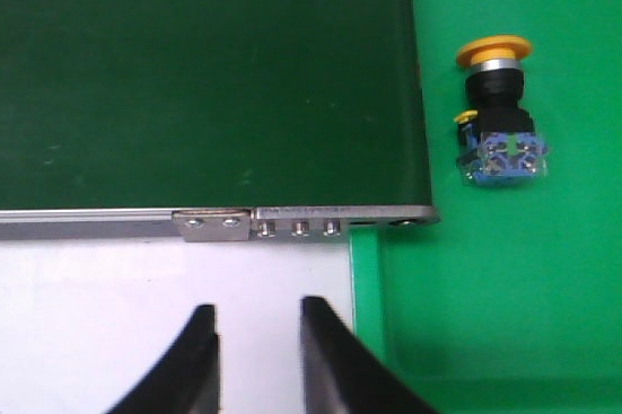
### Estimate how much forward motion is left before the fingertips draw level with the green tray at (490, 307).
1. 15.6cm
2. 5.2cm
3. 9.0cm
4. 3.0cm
1.

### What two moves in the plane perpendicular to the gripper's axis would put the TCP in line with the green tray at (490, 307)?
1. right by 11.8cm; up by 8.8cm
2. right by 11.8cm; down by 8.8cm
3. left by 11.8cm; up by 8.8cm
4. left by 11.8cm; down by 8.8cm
2.

